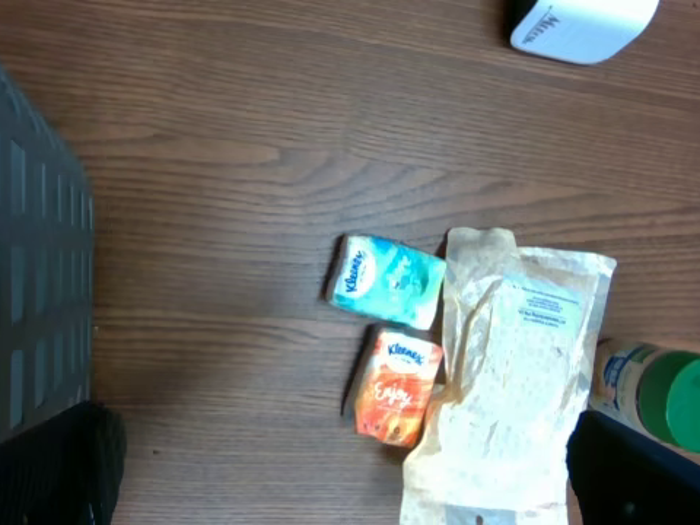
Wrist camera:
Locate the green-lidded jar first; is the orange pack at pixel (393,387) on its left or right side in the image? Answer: left
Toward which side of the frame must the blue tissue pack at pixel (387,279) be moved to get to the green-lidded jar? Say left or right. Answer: right
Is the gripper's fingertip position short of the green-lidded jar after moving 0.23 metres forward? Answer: no
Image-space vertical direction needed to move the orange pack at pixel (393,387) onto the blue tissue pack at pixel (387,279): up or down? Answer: up
